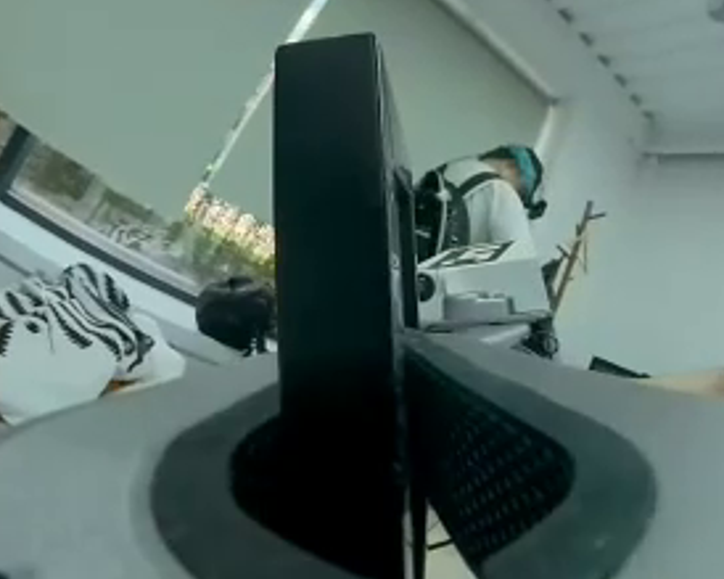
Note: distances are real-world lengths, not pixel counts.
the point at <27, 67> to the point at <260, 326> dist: 64.7 inches
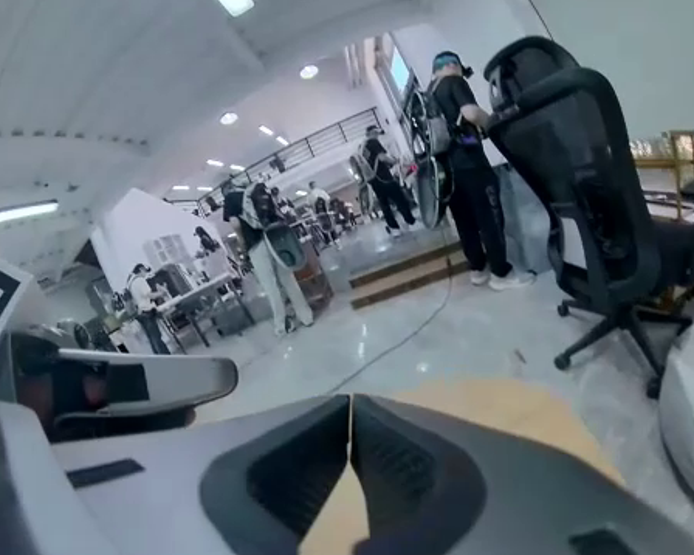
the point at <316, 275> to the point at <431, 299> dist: 53.5 inches
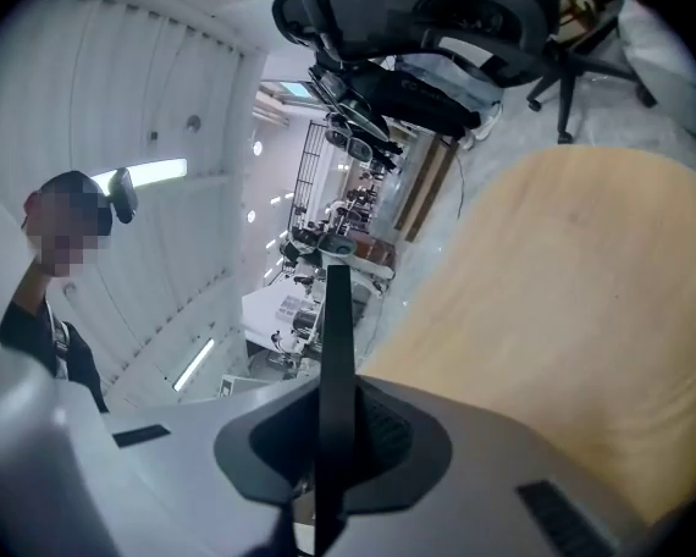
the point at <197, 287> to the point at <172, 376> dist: 68.9 inches
